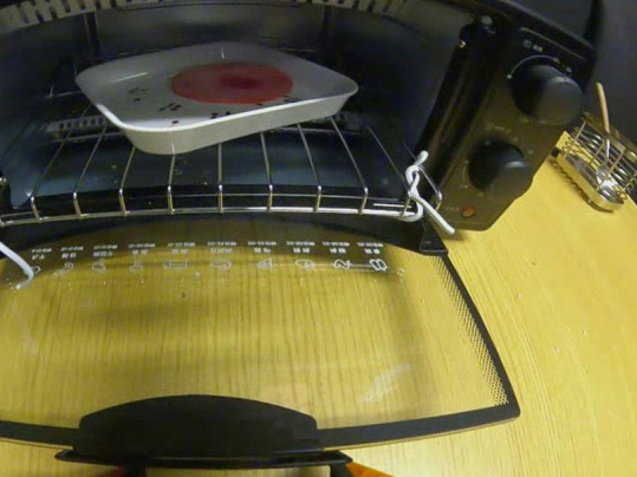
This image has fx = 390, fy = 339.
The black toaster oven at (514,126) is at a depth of 18.5 cm.
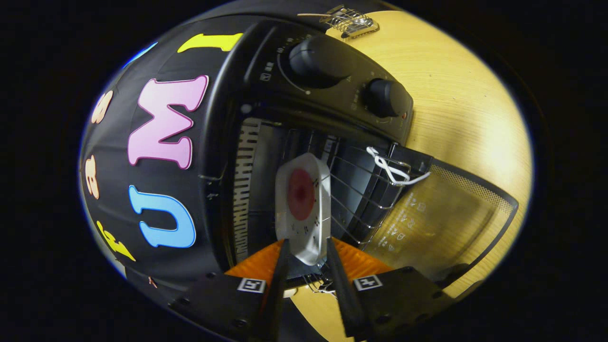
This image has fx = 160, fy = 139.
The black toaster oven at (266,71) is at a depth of 5.9 cm.
